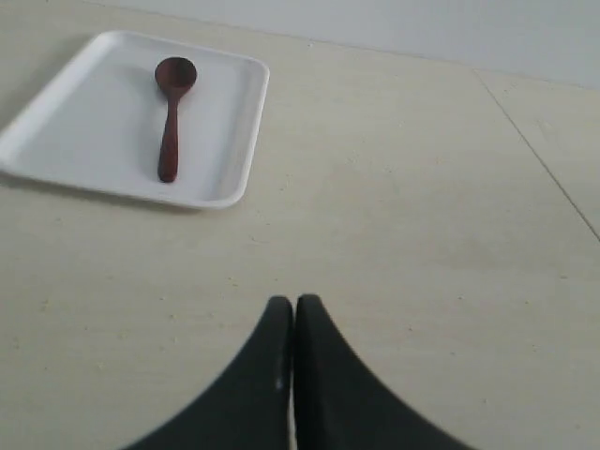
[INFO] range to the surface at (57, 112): 417 mm
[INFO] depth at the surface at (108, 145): 397 mm
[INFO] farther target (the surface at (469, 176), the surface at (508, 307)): The surface at (469, 176)
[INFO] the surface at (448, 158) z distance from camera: 494 mm
